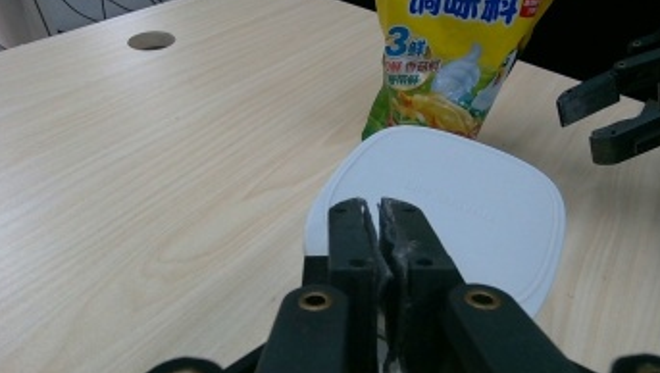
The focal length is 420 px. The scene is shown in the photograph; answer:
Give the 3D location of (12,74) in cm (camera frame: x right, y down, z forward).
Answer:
(-28.6, -10.1, 38.4)

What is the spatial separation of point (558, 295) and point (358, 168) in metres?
0.179

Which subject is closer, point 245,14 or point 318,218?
point 318,218

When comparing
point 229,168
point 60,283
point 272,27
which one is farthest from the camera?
point 272,27

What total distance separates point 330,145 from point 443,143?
193 millimetres

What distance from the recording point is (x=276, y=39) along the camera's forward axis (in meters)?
0.479

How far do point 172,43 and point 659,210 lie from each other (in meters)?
0.474

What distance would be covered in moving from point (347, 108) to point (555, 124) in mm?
196

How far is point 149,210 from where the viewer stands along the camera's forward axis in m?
0.271

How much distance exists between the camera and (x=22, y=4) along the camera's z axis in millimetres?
1265

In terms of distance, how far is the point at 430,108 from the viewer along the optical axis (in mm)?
291

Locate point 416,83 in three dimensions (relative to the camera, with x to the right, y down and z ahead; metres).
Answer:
(0.059, -0.070, 0.286)

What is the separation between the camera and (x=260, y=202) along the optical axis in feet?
0.930

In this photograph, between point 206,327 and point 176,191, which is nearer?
point 206,327

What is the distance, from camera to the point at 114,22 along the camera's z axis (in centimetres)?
48.4

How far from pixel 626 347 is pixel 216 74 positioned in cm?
38.8

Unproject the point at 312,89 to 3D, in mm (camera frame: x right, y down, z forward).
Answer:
(-16, -92, 403)

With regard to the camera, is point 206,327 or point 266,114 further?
point 266,114

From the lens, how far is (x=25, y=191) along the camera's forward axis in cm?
27.6

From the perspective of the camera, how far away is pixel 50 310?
215 millimetres

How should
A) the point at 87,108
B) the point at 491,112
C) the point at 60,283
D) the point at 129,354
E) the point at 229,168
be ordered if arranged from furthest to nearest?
the point at 491,112, the point at 87,108, the point at 229,168, the point at 60,283, the point at 129,354

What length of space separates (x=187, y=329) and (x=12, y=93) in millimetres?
290

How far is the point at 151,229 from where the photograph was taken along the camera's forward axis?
260mm
